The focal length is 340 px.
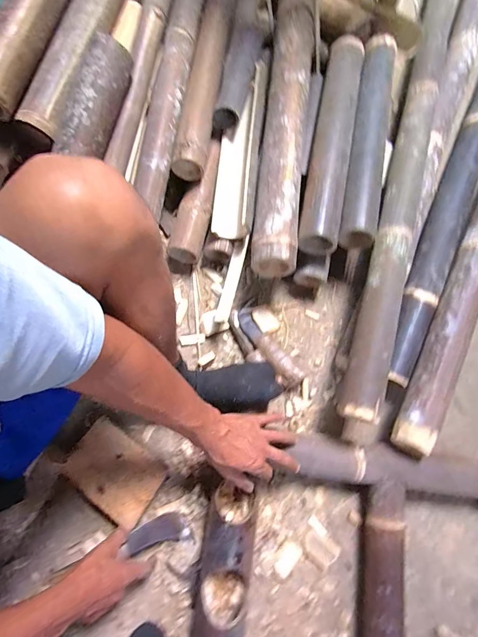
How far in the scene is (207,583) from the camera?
58.2 cm

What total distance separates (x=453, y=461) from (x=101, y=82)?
886mm

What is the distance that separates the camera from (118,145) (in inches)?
25.30

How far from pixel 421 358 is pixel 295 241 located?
1.042 ft

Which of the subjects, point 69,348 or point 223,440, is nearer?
point 69,348

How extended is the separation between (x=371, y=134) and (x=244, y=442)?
65.8 cm

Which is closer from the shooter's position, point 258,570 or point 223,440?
point 223,440

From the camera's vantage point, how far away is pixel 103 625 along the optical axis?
1.857ft

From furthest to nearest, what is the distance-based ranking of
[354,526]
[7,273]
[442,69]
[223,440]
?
[442,69] > [354,526] > [223,440] > [7,273]

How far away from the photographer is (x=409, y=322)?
0.688m

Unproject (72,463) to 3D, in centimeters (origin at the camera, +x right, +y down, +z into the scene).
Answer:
(-28.2, 24.6, 56.3)

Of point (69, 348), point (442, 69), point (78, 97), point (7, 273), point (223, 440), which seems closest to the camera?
point (7, 273)

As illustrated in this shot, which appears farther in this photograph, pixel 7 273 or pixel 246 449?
pixel 246 449

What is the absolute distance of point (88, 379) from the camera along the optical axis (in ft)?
1.075

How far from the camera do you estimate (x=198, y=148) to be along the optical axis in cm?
66.6

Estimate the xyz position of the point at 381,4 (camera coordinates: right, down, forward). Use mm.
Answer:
(327, -724, 781)

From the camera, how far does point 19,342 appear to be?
0.669ft

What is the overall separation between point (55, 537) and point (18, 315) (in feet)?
1.892

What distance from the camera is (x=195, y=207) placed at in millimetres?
709

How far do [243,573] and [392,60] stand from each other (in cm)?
104.8

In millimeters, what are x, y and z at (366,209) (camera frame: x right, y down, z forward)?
(245, -212, 661)

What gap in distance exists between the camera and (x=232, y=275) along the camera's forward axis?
68.3 centimetres

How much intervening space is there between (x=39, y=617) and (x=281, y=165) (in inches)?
29.57
